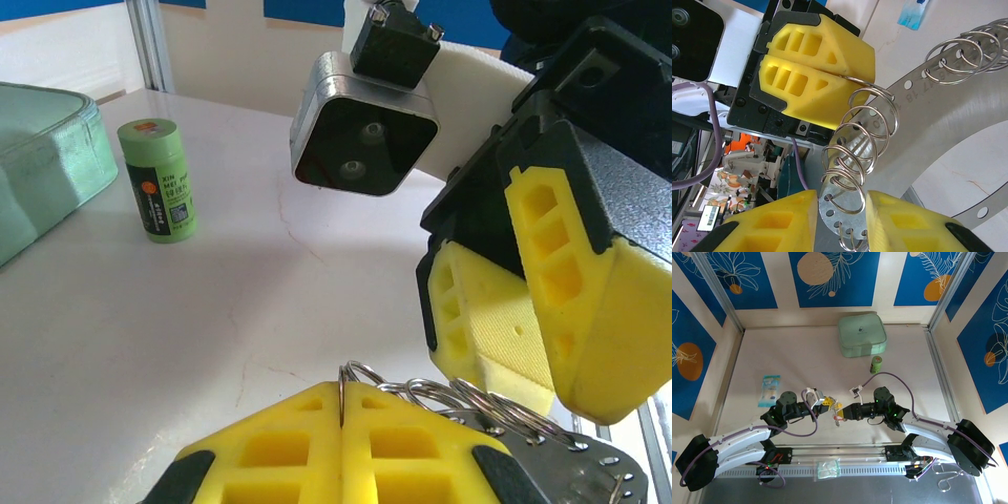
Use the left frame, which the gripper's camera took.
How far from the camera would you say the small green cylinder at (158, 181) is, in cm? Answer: approx. 35.9 cm
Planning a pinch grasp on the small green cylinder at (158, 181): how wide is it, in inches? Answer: approx. 1.9 in
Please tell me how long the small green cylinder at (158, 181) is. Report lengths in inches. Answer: approx. 4.5 in
